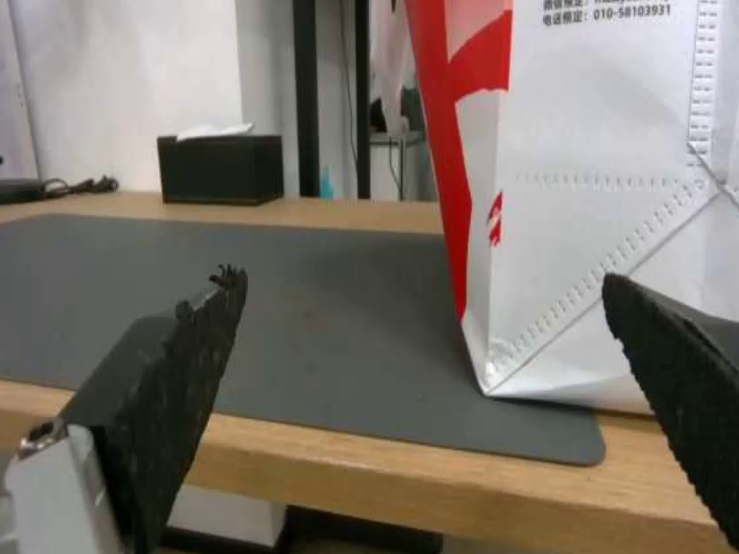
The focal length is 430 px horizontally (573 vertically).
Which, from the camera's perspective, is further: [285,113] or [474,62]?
[285,113]

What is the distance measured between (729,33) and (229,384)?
1.043 feet

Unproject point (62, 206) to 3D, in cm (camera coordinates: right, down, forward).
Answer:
(-57.7, -9.9, 82.4)

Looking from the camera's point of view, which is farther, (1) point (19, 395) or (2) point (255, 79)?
(2) point (255, 79)

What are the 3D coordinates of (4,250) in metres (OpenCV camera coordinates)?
(-0.456, -0.025, 0.551)

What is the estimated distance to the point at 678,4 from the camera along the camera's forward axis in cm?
20.1

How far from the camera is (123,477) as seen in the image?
0.075 metres

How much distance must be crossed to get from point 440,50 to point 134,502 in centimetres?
26.1

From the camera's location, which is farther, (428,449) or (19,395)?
(19,395)

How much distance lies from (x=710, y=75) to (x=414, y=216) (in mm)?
514

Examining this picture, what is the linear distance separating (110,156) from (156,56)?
21.3 cm

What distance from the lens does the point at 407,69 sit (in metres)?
0.351

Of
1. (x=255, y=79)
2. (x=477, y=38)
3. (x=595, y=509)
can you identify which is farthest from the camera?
(x=255, y=79)

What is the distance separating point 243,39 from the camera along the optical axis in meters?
0.909

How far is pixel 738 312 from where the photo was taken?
8.29 inches

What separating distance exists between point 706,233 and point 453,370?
0.162 metres

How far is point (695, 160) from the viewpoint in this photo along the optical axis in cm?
20.6

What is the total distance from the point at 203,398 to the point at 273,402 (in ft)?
0.597

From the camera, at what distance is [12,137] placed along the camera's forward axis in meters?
0.999

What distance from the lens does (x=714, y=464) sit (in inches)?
3.23

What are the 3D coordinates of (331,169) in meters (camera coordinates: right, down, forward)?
(-0.115, -0.249, 1.319)

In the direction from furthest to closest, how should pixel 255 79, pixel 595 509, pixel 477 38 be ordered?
pixel 255 79 → pixel 477 38 → pixel 595 509

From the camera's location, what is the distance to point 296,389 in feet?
0.940
